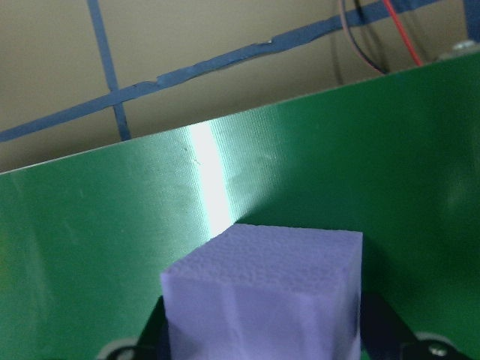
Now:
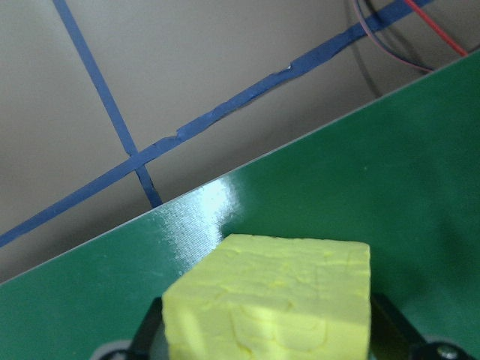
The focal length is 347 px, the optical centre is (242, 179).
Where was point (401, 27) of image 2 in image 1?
[379, 28]
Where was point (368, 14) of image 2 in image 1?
[352, 7]
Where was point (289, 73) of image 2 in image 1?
[269, 47]
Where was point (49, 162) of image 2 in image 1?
[36, 79]
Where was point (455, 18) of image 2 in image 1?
[428, 31]
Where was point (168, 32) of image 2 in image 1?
out of view
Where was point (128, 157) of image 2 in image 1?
[109, 92]
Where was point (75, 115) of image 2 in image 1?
[67, 39]
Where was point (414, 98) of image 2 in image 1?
[346, 97]
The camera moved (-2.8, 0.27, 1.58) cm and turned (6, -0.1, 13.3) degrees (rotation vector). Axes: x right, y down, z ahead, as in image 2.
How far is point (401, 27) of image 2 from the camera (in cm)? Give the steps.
In image 1: (379, 28)
Lens distortion: small
With the camera's turn undone = (379, 28) rotated by (-6, 0.1, -13.3) degrees = (341, 43)
Disparity in x = 341 - 401 = -60 px
Pixels from centre = 341 - 242 = 99 px
Depth = (focal length * move right - pixels from centre * move ahead) / disparity = (347 * (-2.8) - 99 * 1.58) / (-60) = (-971.6 - 156.42) / (-60) = -1128.02 / (-60) = 18.8 cm
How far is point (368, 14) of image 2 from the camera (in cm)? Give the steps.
In image 1: (352, 7)
Lens distortion: small
With the camera's turn undone = (352, 7) rotated by (-6, 0.1, -13.3) degrees = (311, 30)
Disparity in x = 311 - 368 = -57 px
Pixels from centre = 311 - 242 = 69 px
Depth = (focal length * move right - pixels from centre * move ahead) / disparity = (347 * (-2.8) - 69 * 1.58) / (-57) = (-971.6 - 109.02) / (-57) = -1080.62 / (-57) = 19.0 cm
